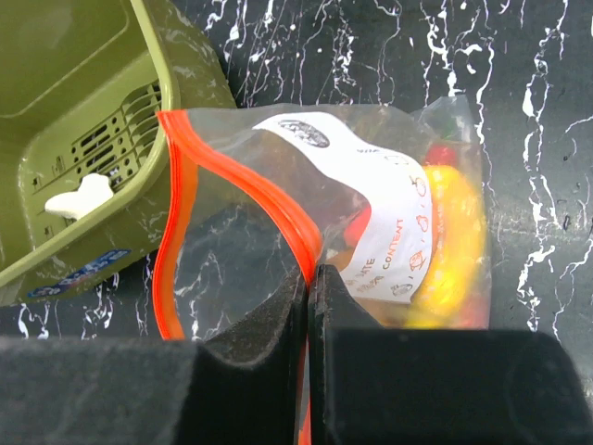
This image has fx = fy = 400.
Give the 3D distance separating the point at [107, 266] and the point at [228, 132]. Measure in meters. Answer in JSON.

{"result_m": 0.342}

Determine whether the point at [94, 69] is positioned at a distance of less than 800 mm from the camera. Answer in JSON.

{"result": true}

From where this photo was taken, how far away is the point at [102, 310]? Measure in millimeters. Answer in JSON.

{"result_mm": 537}

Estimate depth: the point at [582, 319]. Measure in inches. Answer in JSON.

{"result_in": 12.3}

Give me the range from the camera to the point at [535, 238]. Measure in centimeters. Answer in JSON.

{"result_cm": 33.4}

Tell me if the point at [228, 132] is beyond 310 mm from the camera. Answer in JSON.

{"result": false}

